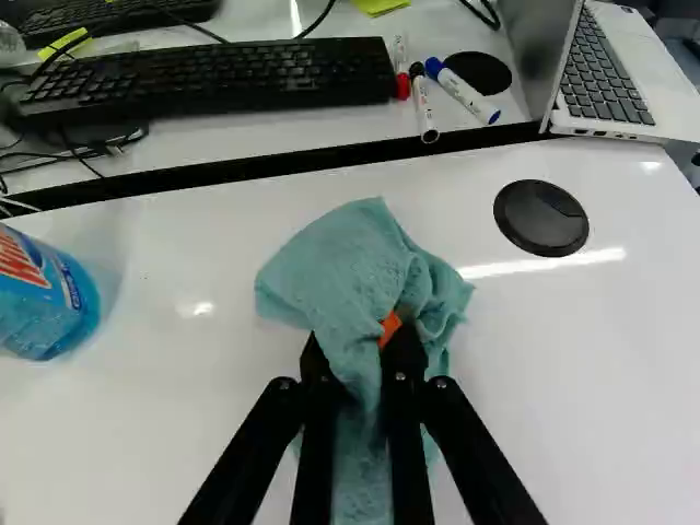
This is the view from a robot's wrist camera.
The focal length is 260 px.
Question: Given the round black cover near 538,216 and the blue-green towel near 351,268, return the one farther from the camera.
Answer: round black cover

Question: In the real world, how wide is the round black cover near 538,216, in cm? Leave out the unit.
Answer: 9.0

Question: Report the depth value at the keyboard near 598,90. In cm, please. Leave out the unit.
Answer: 30.3

